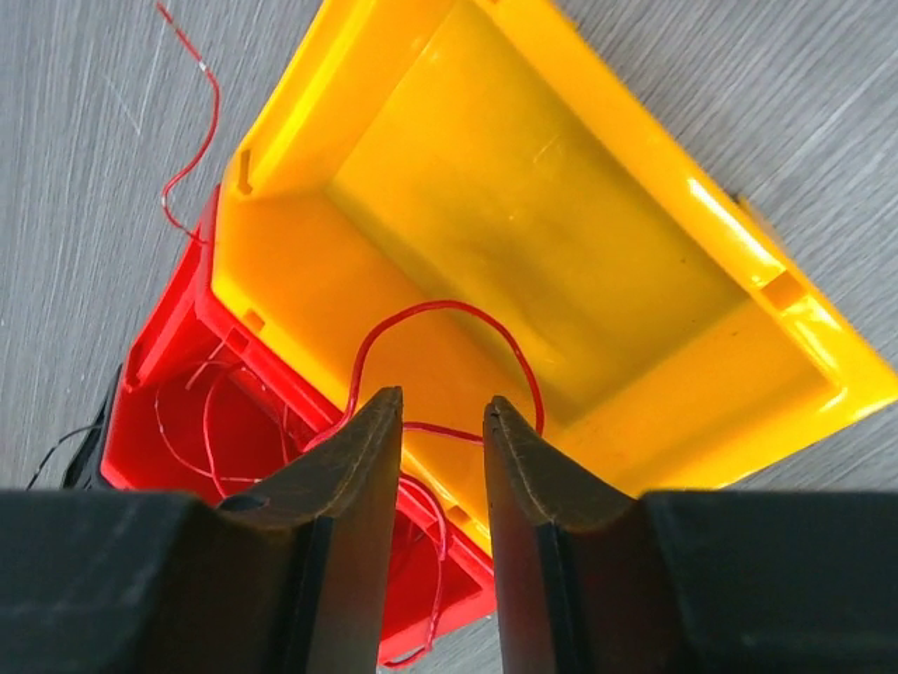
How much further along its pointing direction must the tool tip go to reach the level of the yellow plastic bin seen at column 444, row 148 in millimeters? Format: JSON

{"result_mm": 103}

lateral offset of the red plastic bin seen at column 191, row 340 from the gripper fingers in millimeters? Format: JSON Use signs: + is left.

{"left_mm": 115}

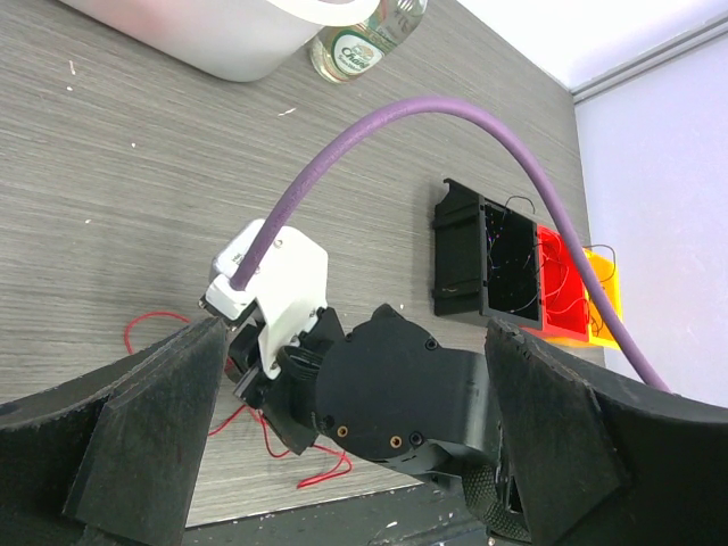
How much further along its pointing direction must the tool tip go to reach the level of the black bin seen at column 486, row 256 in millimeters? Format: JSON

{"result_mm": 245}

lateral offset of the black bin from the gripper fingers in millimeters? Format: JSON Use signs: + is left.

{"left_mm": -138}

